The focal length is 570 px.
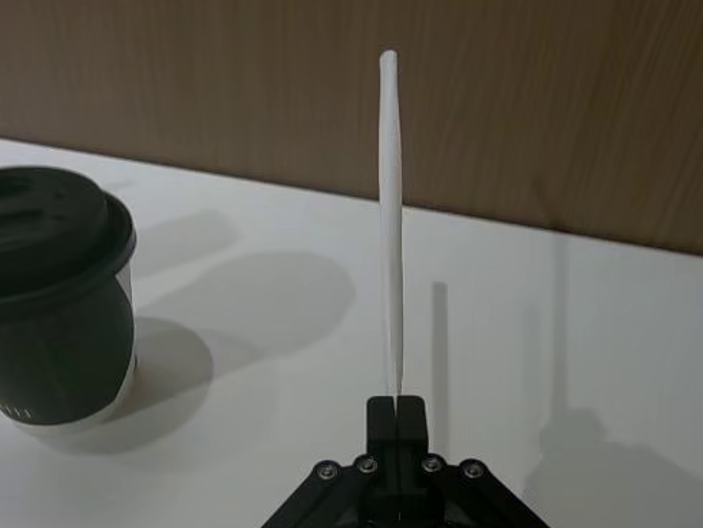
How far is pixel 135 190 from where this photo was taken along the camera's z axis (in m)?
0.450

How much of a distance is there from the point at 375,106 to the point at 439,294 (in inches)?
5.89

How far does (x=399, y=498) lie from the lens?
139 mm

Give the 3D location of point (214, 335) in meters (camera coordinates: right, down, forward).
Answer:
(-0.078, 0.041, 0.322)

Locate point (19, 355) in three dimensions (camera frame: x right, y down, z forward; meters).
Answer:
(-0.129, 0.035, 0.218)

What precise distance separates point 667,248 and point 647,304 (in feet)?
0.268

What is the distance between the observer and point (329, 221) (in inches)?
16.85

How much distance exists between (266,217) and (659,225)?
0.296 metres

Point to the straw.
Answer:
(390,224)

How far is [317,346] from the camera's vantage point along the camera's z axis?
0.321 meters

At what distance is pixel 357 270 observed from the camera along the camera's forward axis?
1.250 ft

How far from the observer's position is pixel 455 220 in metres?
0.443

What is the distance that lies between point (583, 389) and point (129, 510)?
0.236 m

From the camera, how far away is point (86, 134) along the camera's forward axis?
486mm

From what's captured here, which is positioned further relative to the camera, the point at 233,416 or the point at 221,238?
the point at 221,238

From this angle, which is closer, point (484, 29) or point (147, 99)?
point (484, 29)

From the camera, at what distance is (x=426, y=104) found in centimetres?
40.7

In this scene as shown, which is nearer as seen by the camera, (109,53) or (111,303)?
(111,303)
